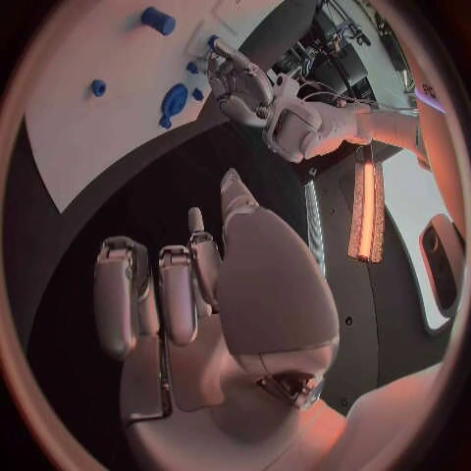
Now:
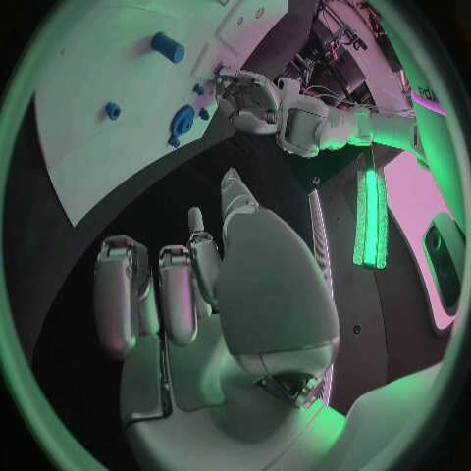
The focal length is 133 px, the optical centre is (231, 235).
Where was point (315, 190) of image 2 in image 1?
[311, 181]
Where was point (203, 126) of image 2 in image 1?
[197, 107]
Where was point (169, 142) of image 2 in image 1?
[160, 123]
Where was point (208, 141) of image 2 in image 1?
[202, 124]
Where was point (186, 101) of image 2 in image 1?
[179, 80]
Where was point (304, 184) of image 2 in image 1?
[301, 175]
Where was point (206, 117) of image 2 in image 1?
[200, 98]
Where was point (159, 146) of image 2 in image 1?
[150, 127]
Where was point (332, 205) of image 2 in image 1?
[327, 197]
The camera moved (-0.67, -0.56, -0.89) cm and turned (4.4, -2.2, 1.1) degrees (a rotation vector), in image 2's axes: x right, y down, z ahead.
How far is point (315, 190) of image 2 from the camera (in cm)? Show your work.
Match in image 1: (311, 181)
Lens distortion: too large to triangulate
Estimated depth: about 229.7 cm
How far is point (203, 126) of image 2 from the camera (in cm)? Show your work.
Match in image 1: (197, 107)
Lens distortion: too large to triangulate
Estimated depth: about 33.6 cm
